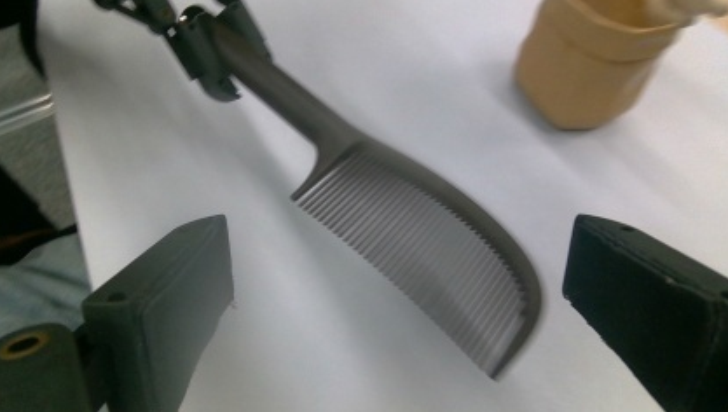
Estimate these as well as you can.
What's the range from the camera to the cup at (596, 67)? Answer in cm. 21.7
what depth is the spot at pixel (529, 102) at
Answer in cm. 27.5
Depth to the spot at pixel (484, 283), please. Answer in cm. 15.0
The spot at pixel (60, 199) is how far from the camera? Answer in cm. 102.1
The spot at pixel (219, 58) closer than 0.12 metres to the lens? No
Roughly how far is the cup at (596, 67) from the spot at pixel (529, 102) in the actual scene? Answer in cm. 5.9
